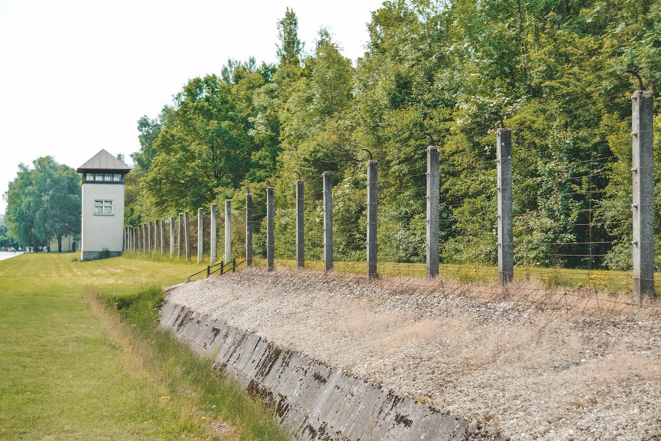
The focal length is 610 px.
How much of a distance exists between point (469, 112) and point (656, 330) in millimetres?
17286

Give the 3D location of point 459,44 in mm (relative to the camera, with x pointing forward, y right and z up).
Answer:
(30953, 6501, 8858)

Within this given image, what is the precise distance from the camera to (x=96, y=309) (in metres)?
20.6

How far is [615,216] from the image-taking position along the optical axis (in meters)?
17.5

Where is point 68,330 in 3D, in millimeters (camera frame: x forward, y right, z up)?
(15227, -6485, -2721)

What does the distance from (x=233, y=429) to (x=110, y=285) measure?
68.8ft

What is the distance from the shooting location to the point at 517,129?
71.5 ft

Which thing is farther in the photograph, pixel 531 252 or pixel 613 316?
pixel 531 252

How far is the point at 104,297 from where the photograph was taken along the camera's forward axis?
23.9 metres

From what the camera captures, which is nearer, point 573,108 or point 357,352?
point 357,352

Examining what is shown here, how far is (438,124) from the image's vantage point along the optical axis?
27.3 m

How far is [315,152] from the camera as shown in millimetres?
34844

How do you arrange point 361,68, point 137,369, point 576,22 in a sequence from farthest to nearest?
point 361,68
point 576,22
point 137,369

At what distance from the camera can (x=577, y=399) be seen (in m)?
6.34

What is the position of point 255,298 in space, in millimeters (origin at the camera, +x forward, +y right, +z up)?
(17656, -2143, -2238)

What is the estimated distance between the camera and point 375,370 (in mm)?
8781

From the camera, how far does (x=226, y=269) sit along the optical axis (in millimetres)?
25891

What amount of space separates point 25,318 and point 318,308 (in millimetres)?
8423

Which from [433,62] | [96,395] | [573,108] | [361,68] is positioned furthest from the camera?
[361,68]

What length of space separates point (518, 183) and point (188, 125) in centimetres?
4282

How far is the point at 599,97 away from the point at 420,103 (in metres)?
10.2

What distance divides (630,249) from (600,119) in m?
6.30

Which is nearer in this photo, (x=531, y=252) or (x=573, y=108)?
(x=531, y=252)
